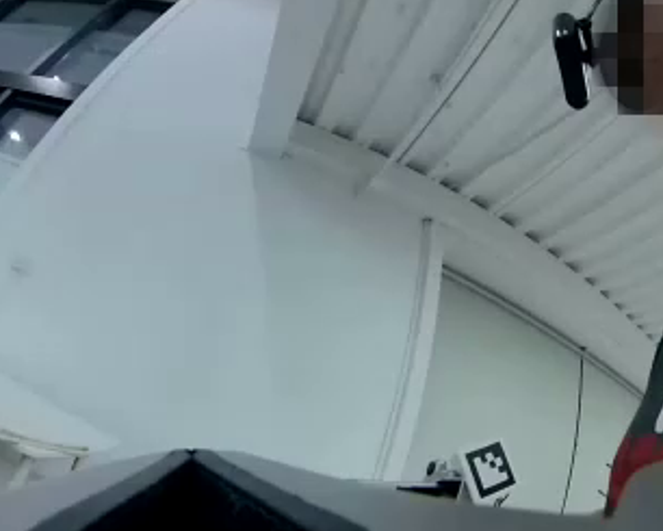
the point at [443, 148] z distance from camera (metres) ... 1.989
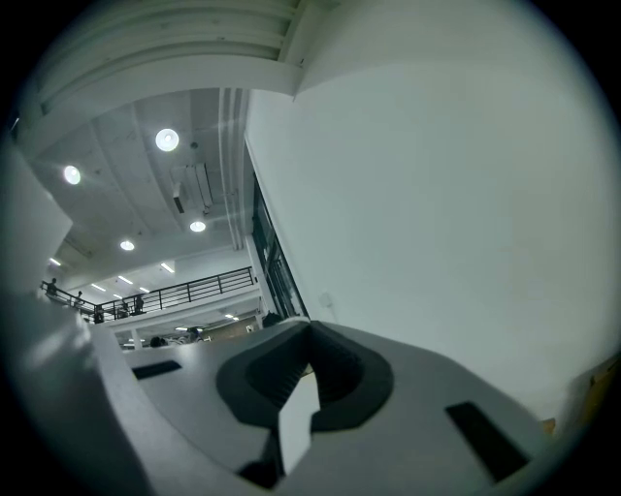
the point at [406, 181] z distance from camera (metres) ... 0.371
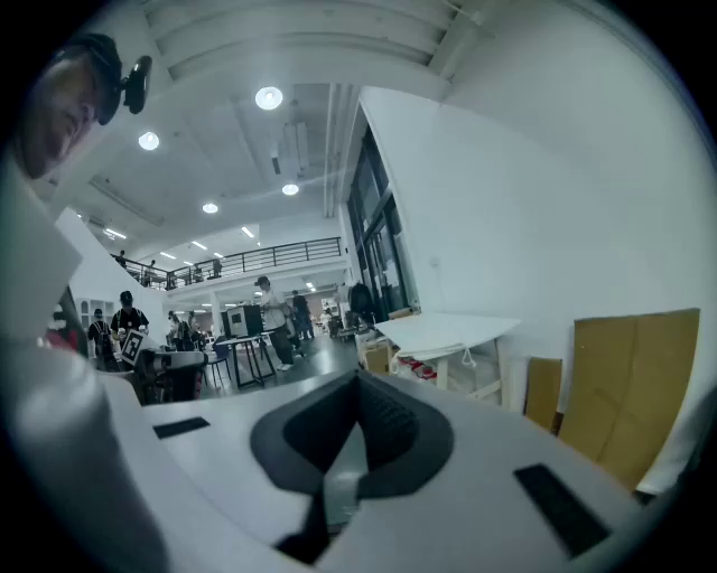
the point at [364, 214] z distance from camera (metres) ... 4.750
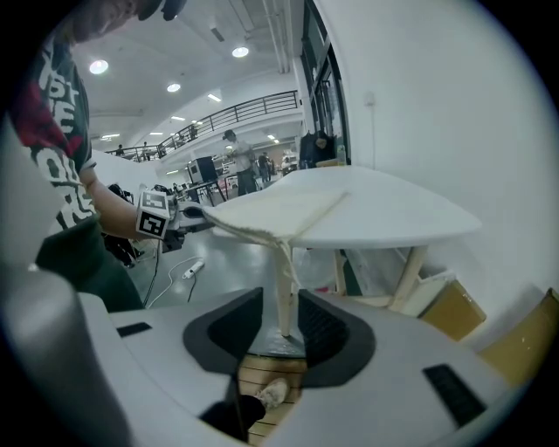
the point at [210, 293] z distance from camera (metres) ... 0.993
